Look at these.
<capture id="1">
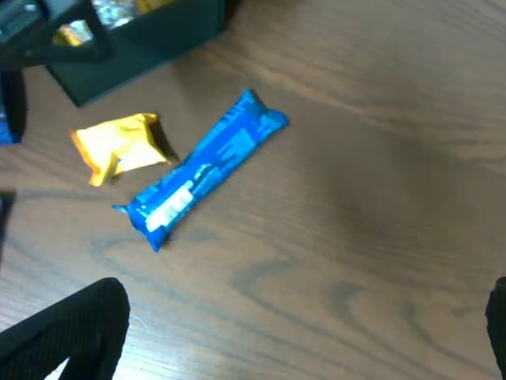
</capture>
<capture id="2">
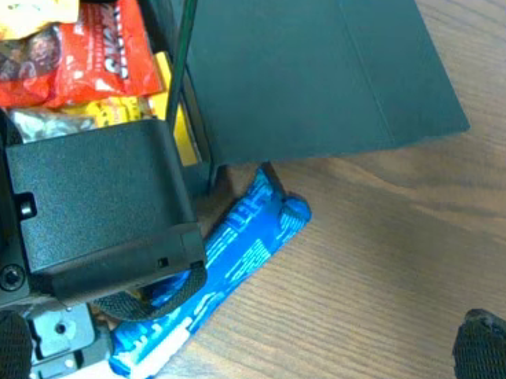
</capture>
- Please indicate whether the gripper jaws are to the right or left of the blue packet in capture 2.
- left
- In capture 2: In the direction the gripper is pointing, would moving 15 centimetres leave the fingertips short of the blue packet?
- yes
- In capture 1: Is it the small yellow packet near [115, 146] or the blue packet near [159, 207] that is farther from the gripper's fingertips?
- the small yellow packet
